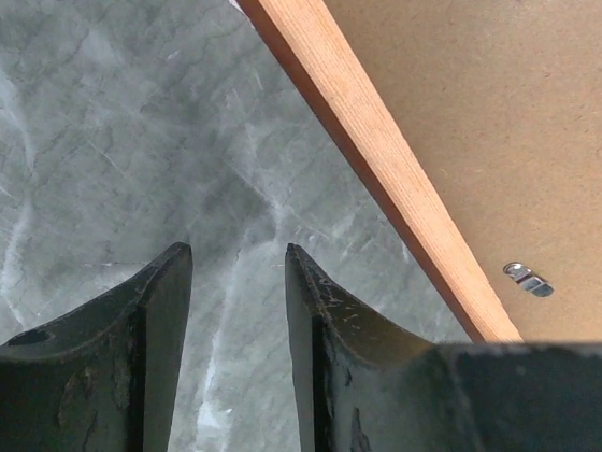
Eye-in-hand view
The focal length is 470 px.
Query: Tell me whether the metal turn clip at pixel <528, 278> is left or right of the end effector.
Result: I'd say right.
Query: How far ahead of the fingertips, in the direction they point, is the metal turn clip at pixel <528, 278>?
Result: 0.7 in forward.
